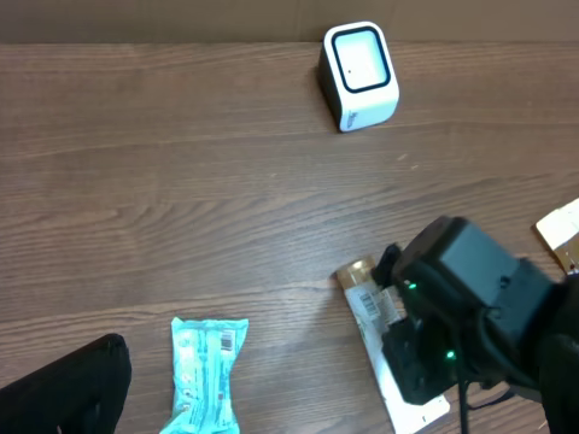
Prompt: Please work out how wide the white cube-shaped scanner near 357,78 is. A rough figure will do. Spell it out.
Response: ten centimetres

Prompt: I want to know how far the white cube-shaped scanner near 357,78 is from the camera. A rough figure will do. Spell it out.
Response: fifty-three centimetres

